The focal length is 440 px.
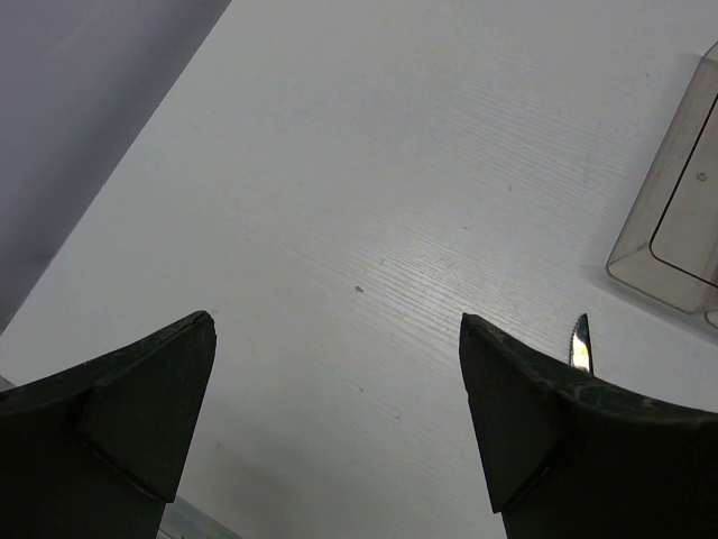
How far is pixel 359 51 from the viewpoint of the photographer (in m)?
0.413

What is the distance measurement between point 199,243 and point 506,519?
0.336 meters

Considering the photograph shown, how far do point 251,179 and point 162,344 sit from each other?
30.2 cm

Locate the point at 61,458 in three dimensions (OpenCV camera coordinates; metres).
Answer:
(-0.048, 0.031, 0.072)

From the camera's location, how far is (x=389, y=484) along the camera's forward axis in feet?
1.072

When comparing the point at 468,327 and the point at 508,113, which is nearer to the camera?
the point at 468,327

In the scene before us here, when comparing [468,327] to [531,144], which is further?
[531,144]

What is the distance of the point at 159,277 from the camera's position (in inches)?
14.87

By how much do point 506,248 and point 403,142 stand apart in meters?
0.129

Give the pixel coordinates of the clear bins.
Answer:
(673, 236)

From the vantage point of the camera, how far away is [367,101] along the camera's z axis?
15.75 inches

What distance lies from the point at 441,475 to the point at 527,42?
0.383 m

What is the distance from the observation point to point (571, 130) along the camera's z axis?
0.379m

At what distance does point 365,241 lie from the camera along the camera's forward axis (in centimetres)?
37.1

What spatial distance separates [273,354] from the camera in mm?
355

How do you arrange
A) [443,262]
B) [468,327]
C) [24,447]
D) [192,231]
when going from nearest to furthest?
[24,447]
[468,327]
[443,262]
[192,231]

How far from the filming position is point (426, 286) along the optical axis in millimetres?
358

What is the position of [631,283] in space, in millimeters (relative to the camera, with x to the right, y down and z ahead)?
(222, 8, 346)
